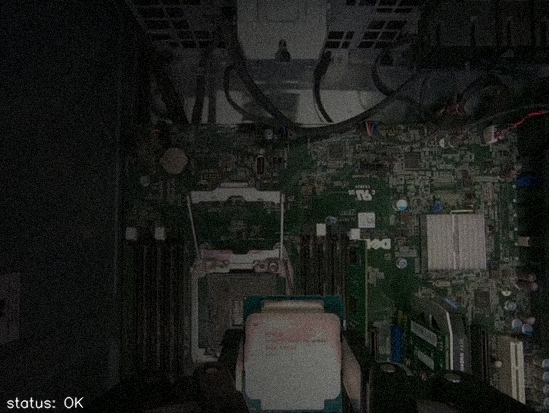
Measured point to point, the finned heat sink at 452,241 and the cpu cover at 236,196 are 16.3 cm apart.
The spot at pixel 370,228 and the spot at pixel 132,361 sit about 20.3 cm from each other.
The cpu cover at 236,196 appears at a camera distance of 25.8 cm.
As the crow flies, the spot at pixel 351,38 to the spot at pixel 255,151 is 11.2 cm.
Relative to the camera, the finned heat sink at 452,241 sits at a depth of 24.8 cm.
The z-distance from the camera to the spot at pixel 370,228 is 25.8 cm.
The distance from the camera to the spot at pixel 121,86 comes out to 25.8 cm.
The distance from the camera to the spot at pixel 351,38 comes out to 25.6 cm.
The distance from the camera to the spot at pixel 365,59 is 28.0 cm.
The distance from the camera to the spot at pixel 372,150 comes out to 26.2 cm.
